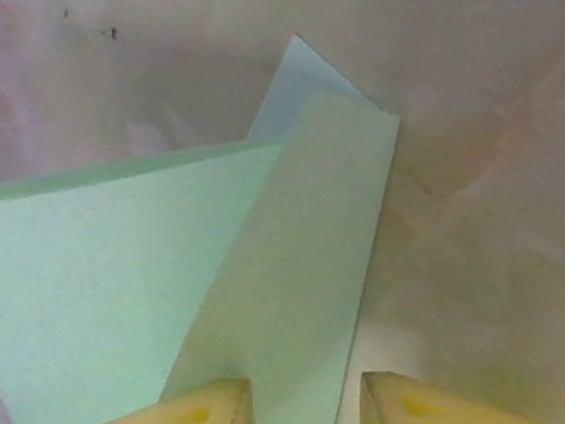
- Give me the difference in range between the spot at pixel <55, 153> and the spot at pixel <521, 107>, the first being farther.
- approx. 8.0 cm
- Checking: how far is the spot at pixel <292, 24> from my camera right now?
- approx. 9.5 cm
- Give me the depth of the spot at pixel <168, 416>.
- approx. 8.2 cm
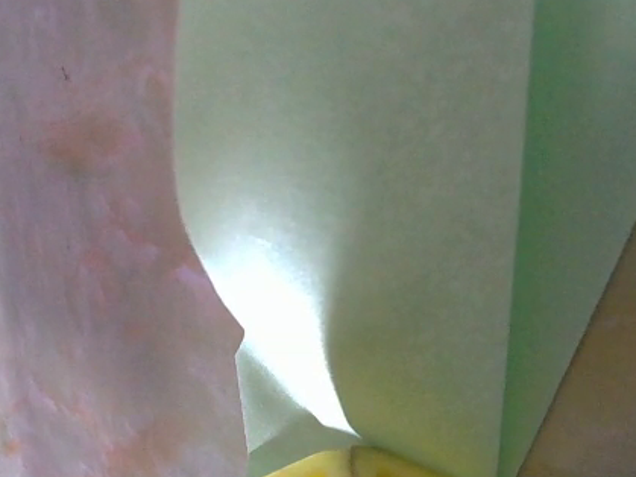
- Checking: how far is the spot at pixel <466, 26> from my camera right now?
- approx. 6.6 cm
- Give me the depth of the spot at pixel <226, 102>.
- approx. 10.5 cm
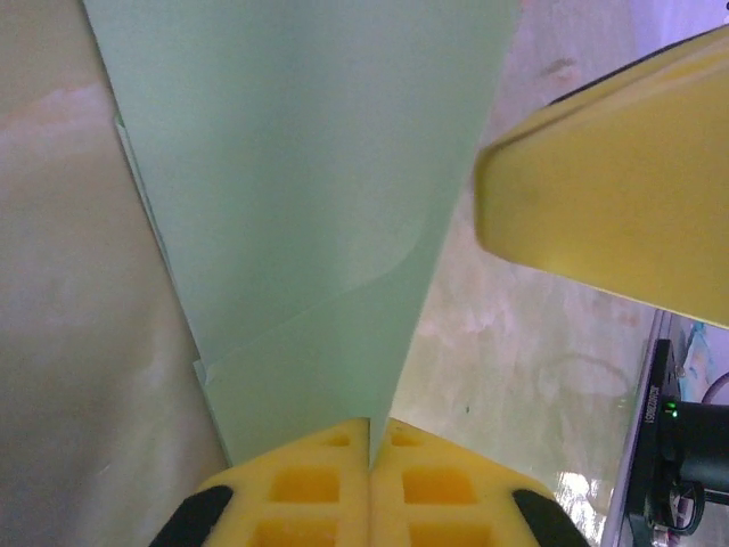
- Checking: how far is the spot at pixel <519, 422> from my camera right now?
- approx. 17.4 cm
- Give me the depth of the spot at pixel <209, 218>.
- approx. 8.0 cm
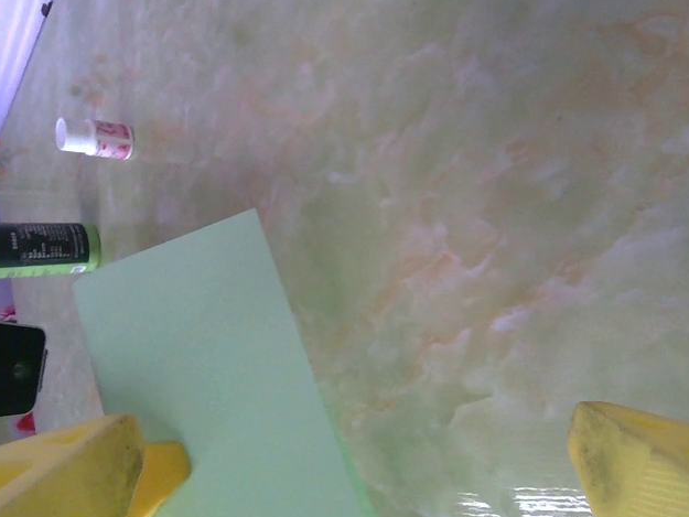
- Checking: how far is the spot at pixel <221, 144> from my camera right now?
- approx. 28.6 cm
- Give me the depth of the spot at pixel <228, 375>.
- approx. 17.4 cm
